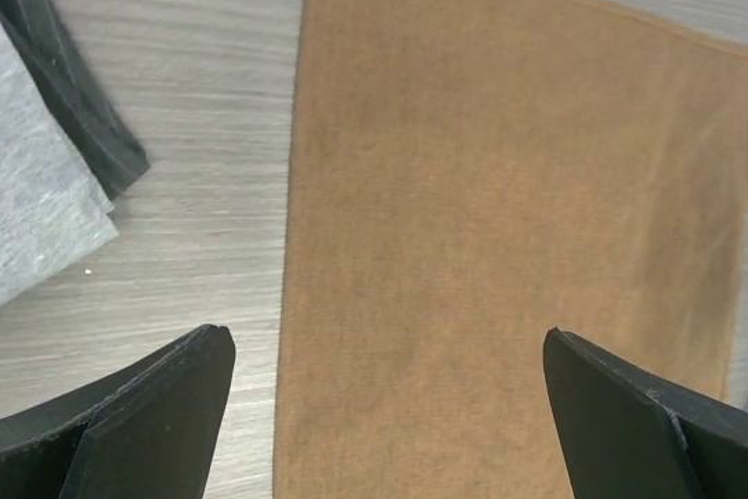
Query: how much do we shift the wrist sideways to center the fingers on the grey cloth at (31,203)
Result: 173 millimetres to the left.
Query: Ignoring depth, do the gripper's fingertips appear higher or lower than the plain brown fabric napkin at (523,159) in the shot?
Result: Lower.
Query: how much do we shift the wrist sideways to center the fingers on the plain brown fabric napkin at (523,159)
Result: 104 millimetres to the right.
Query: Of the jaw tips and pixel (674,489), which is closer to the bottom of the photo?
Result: Pixel (674,489).
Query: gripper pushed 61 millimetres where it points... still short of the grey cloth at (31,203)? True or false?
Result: True.
